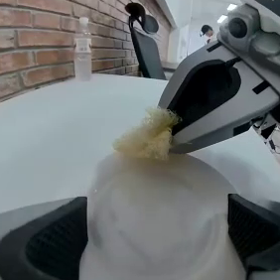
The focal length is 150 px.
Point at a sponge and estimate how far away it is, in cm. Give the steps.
Pixel: (144, 137)
Edges: (138, 159), (153, 107)
Apparent size = sqrt((153 - 138)^2 + (159 - 107)^2) = 54 px
Physical size: about 4.9 cm
Depth = focal length * physical size / apparent size = 150 * 4.9 / 54 = 13.6 cm
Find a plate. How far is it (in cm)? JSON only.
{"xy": [156, 243], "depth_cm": 9.0}
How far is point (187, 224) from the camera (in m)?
0.103
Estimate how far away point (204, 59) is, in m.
0.145
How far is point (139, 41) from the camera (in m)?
0.663
